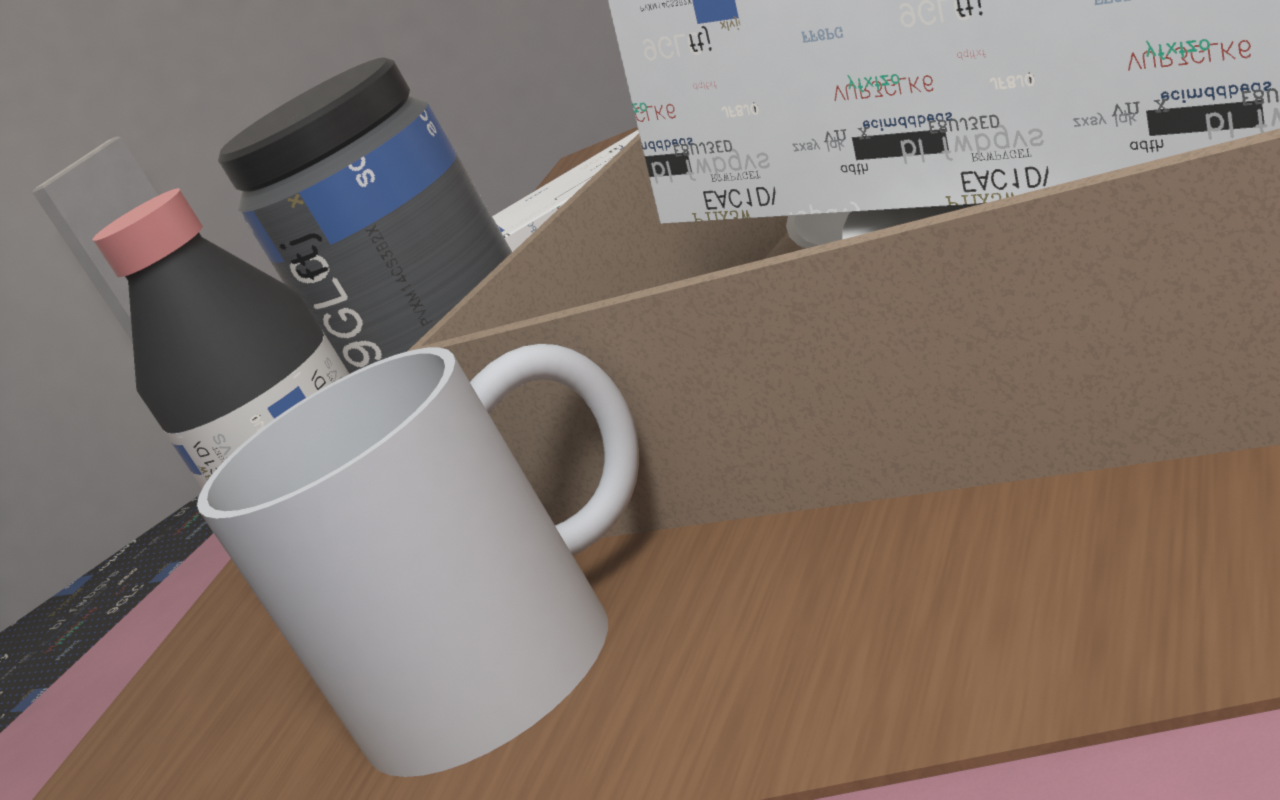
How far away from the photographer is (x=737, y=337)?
0.474 metres

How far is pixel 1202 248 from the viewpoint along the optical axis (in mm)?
392

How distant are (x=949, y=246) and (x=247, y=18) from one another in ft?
10.668

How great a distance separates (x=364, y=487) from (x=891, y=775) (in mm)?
149

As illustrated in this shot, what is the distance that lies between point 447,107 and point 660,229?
123.12 inches

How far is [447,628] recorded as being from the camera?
453mm

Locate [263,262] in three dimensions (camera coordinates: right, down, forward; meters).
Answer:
(-0.758, -0.277, 3.546)

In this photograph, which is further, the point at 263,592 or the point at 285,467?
the point at 285,467

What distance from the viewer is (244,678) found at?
1.929 feet

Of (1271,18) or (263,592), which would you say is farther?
(263,592)

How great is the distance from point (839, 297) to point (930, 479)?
0.058m

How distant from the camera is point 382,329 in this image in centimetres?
60.6

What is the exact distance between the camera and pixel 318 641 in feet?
1.504

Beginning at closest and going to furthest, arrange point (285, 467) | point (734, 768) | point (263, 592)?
point (734, 768) → point (263, 592) → point (285, 467)

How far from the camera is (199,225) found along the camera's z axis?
0.535 m

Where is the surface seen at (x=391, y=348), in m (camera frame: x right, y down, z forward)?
(-0.086, -0.018, 0.608)

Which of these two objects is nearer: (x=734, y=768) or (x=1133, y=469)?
(x=734, y=768)

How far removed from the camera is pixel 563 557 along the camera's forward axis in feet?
1.585

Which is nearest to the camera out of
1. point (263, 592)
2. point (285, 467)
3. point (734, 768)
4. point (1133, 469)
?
point (734, 768)

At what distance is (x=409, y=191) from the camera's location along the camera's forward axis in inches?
23.45

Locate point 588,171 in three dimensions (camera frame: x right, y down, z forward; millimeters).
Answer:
(-24, -106, 816)

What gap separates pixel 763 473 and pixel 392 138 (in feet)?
0.609

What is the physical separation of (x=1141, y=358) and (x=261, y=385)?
0.844ft
